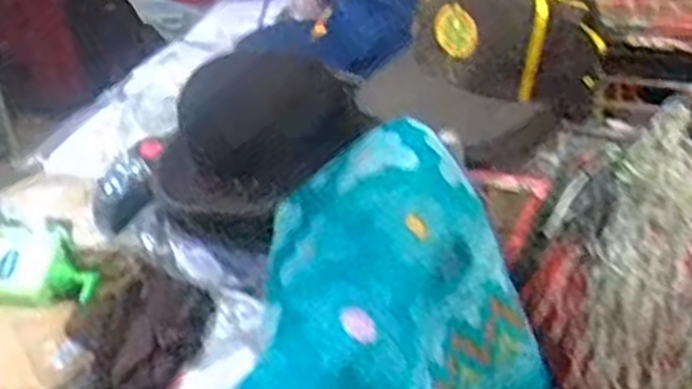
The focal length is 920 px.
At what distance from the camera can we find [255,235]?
3.157 ft

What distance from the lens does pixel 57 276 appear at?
1064 mm

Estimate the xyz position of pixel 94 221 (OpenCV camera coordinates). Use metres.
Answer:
(-0.289, 0.030, 1.086)

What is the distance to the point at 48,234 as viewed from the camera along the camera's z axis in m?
1.079

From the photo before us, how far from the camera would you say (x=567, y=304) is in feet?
2.547

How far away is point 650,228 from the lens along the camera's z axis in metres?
0.713

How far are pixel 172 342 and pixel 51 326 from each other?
12.8cm

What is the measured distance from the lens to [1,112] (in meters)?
2.774

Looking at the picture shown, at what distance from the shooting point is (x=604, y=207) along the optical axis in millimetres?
731

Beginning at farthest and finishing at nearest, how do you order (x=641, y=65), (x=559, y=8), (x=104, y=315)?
1. (x=104, y=315)
2. (x=641, y=65)
3. (x=559, y=8)

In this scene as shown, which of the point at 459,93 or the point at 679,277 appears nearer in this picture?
the point at 679,277

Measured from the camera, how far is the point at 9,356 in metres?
0.986

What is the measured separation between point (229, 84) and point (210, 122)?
0.047m

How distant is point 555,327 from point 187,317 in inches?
16.24

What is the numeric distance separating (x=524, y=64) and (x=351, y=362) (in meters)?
0.339

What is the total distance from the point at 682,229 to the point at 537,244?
0.125 meters

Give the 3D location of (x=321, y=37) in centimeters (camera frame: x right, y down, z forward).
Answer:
(-2.9, -18.7, 108.7)

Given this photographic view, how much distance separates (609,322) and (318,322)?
28.0 centimetres

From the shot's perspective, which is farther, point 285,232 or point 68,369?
point 68,369

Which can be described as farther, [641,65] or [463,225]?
[641,65]

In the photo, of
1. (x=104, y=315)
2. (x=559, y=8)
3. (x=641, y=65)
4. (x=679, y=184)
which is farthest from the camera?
(x=104, y=315)

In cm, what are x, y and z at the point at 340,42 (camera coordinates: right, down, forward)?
(-0.6, -17.7, 106.2)

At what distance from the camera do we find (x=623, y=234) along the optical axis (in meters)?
0.726
